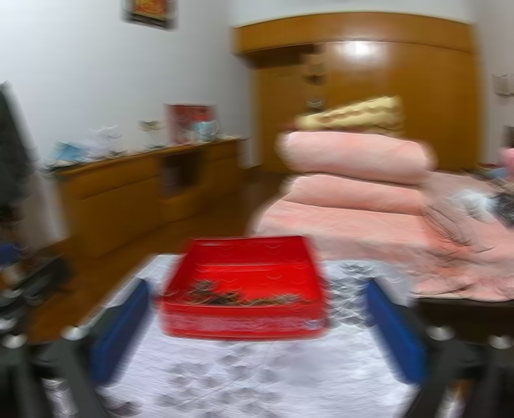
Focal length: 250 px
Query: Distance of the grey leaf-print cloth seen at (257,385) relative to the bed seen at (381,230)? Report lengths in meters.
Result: 0.73 m
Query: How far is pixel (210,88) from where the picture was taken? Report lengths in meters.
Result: 3.01 m
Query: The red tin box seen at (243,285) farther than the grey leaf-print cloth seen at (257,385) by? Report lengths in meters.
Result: 0.22 m
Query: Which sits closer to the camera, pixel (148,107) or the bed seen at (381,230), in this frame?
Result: The bed seen at (381,230)
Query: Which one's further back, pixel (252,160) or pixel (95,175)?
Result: Pixel (252,160)
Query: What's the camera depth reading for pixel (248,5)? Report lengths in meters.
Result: 3.05 m
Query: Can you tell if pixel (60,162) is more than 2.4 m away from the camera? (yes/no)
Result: No
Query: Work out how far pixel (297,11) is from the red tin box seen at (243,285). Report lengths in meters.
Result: 3.85 m
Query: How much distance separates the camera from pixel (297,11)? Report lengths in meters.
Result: 2.82 m
